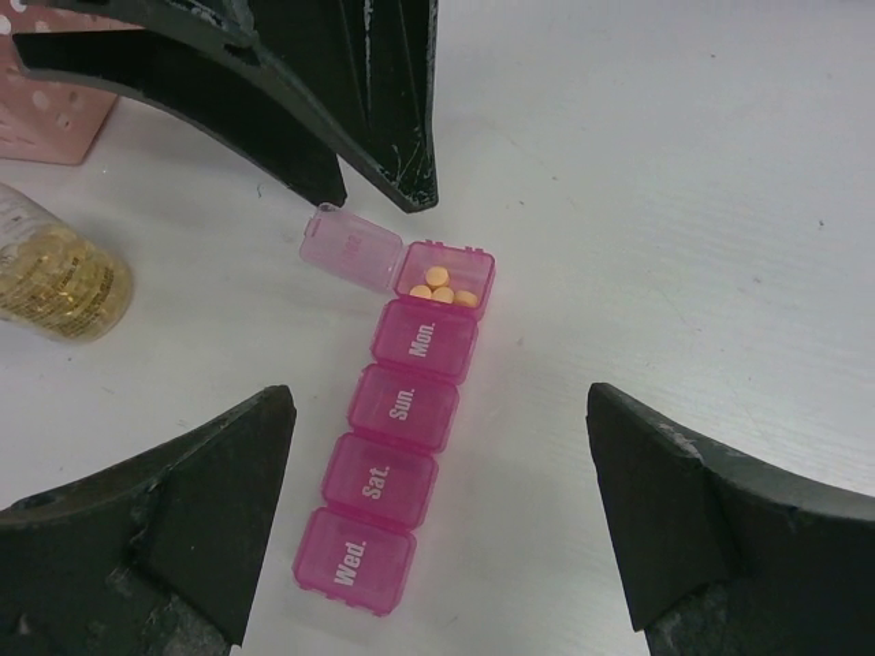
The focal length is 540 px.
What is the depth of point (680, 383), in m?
0.212
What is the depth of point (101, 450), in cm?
23.6
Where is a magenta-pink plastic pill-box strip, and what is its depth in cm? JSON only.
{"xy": [353, 559], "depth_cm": 18.3}
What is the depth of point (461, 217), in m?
0.254
